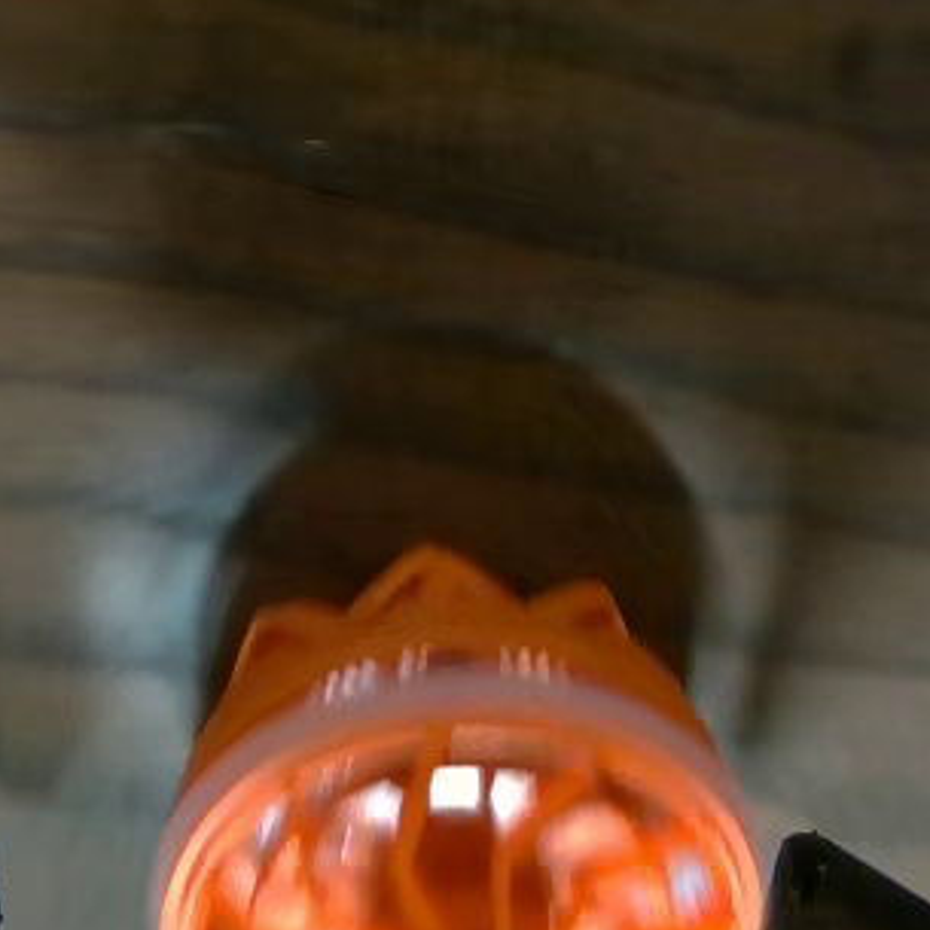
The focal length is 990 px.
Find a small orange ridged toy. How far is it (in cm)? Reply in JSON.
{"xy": [458, 891], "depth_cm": 7.4}
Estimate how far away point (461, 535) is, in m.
0.089
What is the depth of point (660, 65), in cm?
7.0
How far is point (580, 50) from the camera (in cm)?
6.9
